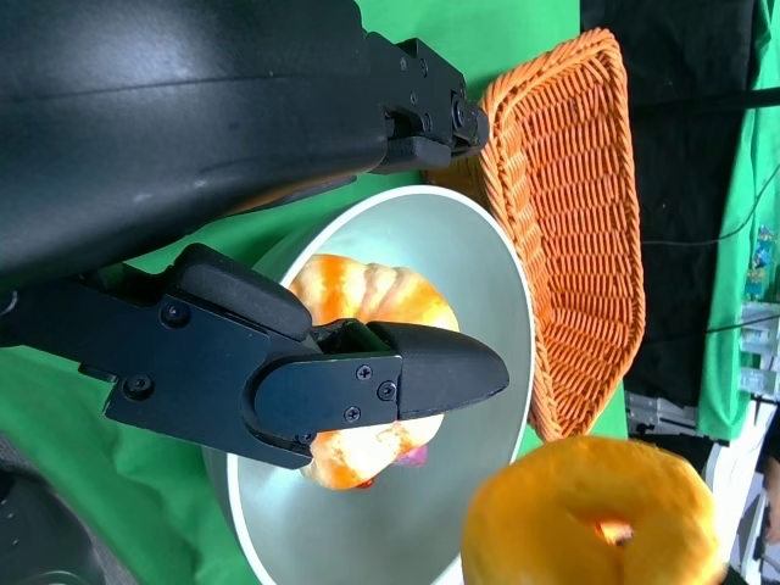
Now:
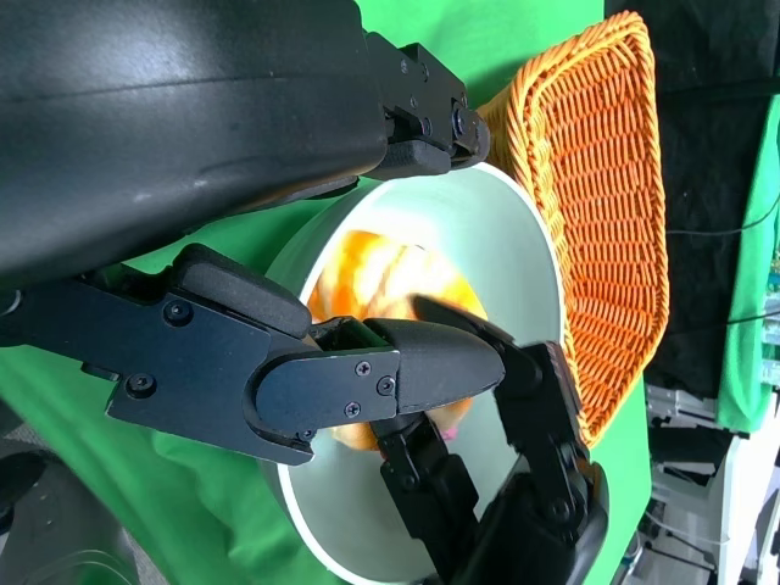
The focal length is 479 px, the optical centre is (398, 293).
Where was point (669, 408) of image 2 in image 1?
[651, 416]
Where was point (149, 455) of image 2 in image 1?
[111, 475]
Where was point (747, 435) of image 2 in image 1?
[727, 443]
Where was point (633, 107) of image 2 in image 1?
[606, 122]
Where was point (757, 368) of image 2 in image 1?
[735, 377]
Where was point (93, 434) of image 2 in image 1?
[52, 455]
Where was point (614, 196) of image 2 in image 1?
[590, 209]
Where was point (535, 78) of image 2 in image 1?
[505, 94]
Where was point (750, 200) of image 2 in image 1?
[726, 211]
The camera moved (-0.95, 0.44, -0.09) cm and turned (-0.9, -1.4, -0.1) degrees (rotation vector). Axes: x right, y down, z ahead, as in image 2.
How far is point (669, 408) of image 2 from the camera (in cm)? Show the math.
Same point in image 1: (651, 416)
Lens distortion: small
Corrected for the turn = (651, 416) rotated by (0.9, 1.4, 0.1) degrees = (665, 410)
Parallax in x = 665 − 669 = -4 px, too small to triangulate
Depth ≈ 102.8 cm
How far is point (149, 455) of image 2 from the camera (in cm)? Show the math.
Same point in image 1: (111, 475)
Lens distortion: small
Corrected for the turn = (111, 475) rotated by (0.9, 1.4, 0.1) degrees = (128, 463)
Parallax in x = 128 − 149 = -21 px
Pixels from centre = 128 − 398 = -270 px
Depth = (focal length × move right − pixels from centre × move ahead) / parallax = (479 × (-0.95) − (-270) × (-0.09)) / (-21) = (-455.05 − 24.3) / (-21) = -479.35 / (-21) = 22.8 cm
